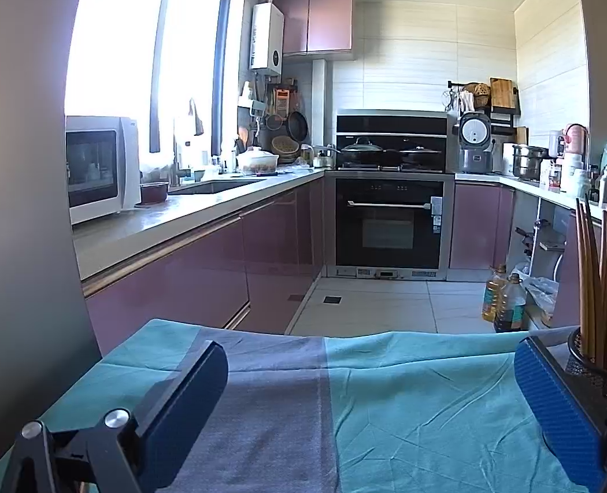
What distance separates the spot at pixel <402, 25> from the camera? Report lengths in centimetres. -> 261.8 cm
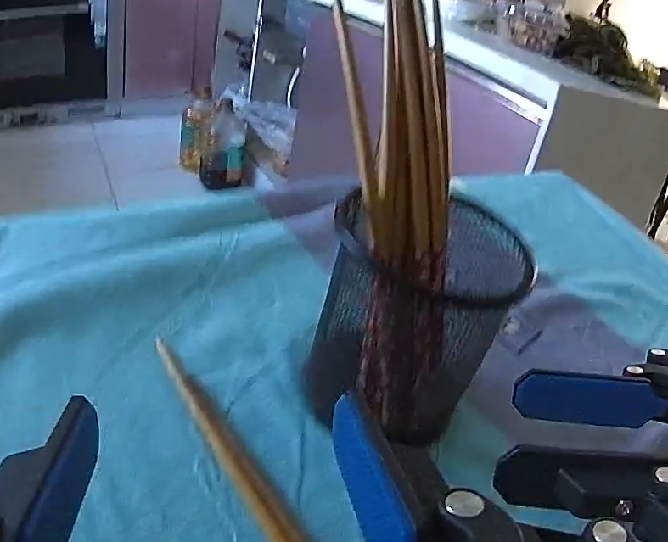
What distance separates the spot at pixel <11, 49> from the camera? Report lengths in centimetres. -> 185.4 cm
